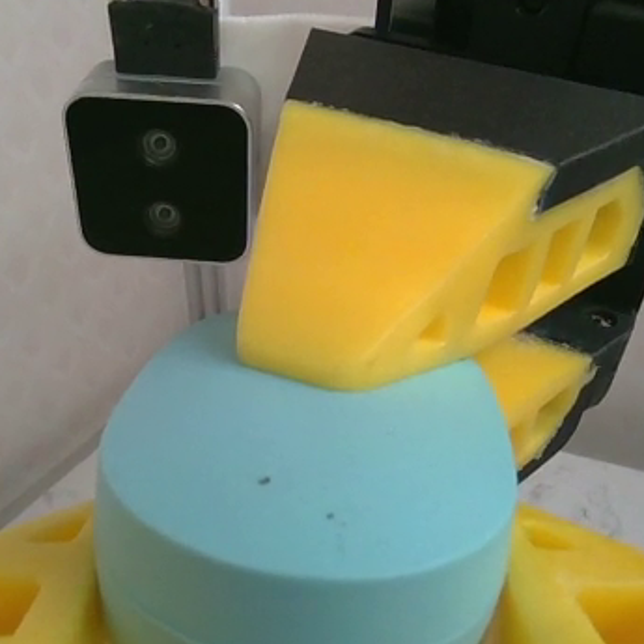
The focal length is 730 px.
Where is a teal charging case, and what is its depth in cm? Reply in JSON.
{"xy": [305, 540], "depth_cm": 5.5}
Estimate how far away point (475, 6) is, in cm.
12.6
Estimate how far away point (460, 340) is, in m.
0.084
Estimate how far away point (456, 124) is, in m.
0.082
